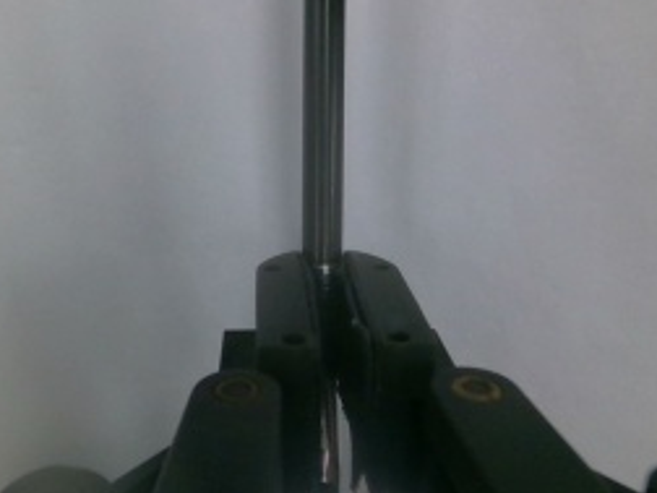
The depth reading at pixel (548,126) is 14 centimeters.
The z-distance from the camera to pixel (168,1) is 13 centimeters.
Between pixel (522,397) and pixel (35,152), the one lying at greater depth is pixel (35,152).
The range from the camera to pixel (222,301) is 13 centimeters.
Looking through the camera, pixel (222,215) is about 13 centimeters away.
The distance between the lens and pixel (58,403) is 13 centimeters.
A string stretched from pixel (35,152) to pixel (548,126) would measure 12 centimeters.
